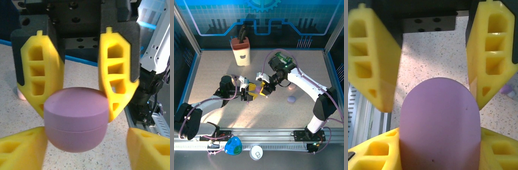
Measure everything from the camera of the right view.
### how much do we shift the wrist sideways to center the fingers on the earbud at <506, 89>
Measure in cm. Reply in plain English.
For the fingers to line up with the earbud at <506, 89>, the hand should shift 11.7 cm to the right.

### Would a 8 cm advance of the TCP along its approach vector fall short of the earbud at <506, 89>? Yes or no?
yes

